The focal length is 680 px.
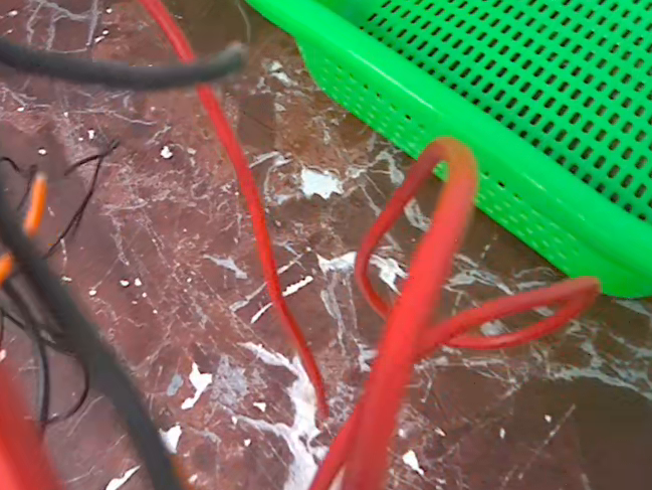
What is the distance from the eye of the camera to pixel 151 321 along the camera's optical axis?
0.974 feet

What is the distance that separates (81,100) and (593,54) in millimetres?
263

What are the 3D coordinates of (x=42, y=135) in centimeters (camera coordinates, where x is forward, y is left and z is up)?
(33.5, 14.8, 5.4)

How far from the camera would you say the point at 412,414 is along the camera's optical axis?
11.10 inches

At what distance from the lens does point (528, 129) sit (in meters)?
0.326

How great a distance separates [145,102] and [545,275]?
208 millimetres

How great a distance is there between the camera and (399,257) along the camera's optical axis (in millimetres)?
308

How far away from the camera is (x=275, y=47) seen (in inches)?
13.99

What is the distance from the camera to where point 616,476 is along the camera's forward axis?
0.899 ft

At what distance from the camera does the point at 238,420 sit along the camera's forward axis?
28.1 centimetres

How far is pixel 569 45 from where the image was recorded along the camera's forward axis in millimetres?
345

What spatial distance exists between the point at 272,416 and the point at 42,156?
0.550ft

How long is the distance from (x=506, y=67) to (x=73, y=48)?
0.762 feet

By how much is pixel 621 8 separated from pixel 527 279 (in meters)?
0.152

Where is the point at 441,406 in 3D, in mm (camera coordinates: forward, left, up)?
(283, -43, -57)

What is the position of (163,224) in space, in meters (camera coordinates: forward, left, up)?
(0.315, 0.078, 0.010)

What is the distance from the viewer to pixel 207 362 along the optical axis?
0.290m
